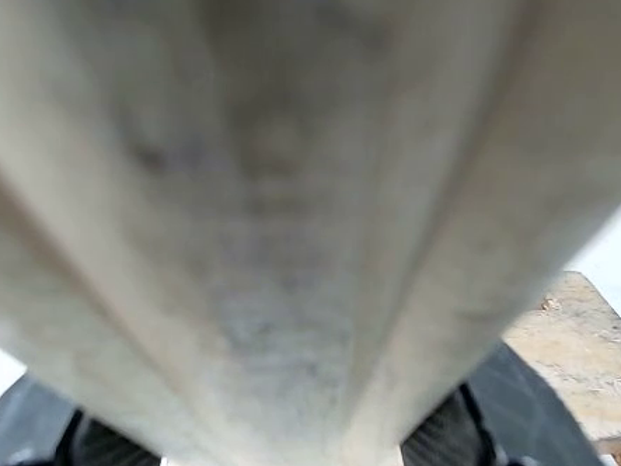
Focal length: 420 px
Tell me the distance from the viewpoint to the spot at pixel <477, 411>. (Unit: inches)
2.2 inches

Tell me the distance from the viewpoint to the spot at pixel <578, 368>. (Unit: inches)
6.3 inches

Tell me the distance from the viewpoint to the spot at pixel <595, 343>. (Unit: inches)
6.7 inches

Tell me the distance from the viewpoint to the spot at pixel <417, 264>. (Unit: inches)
1.7 inches

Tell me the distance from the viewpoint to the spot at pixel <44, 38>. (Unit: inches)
1.2 inches

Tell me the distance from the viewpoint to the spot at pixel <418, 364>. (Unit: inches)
2.2 inches

